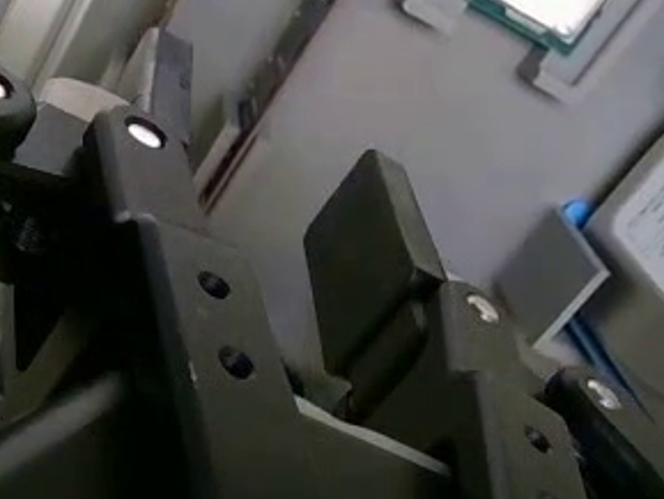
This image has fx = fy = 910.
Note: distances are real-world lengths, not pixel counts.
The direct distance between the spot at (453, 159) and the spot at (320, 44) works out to 0.071 m.
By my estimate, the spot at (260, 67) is 0.264 m from the camera.
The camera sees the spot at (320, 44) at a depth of 0.240 m.
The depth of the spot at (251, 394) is 0.079 m.
